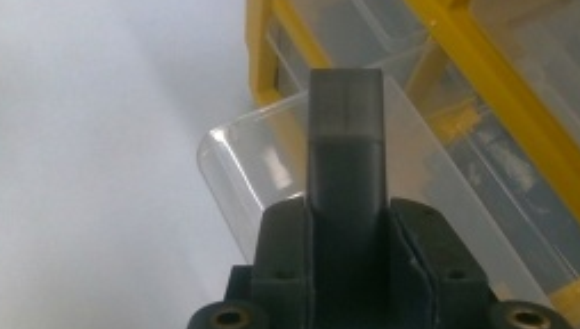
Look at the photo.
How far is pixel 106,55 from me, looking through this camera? 16.9 inches.
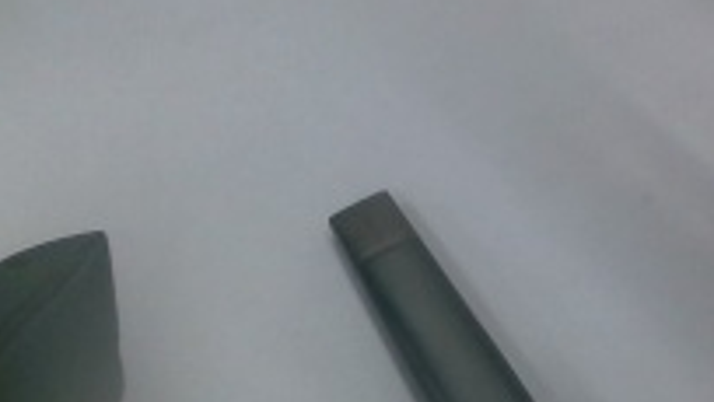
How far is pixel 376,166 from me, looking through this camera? 7.6 inches.
